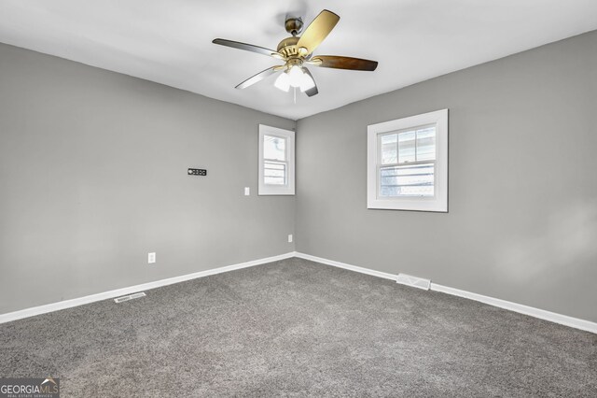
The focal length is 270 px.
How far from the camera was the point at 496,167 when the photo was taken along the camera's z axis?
2783mm

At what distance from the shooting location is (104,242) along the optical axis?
2979 mm

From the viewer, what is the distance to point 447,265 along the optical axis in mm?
3141

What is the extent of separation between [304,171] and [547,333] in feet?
11.8

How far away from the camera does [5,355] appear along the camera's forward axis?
1.90 metres

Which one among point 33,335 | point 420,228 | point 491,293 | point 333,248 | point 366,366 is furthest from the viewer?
point 333,248

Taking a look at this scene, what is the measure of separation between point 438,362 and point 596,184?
6.62 feet

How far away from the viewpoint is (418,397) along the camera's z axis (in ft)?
4.97

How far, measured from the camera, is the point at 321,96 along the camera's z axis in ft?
12.5

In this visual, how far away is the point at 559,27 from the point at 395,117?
5.35ft

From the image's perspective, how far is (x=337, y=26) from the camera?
2.24m

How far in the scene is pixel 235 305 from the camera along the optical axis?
109 inches

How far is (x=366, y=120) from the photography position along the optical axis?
3.91 meters

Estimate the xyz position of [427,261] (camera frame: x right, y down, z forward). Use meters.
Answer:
(1.58, 0.76, 3.30)

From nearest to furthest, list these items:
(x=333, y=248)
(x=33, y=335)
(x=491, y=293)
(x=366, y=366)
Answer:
(x=366, y=366)
(x=33, y=335)
(x=491, y=293)
(x=333, y=248)

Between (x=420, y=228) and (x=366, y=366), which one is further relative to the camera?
(x=420, y=228)

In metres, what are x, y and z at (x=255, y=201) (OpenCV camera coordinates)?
(-0.70, 0.04, 4.38)

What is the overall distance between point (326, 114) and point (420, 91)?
5.00 ft

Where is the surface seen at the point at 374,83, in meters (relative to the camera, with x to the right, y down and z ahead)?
(0.95, -1.44, 3.37)

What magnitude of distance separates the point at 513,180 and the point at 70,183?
14.7 ft

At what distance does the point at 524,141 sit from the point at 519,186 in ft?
1.43

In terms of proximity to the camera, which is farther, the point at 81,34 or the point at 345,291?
the point at 345,291

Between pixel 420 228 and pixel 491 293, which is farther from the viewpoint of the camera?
pixel 420 228
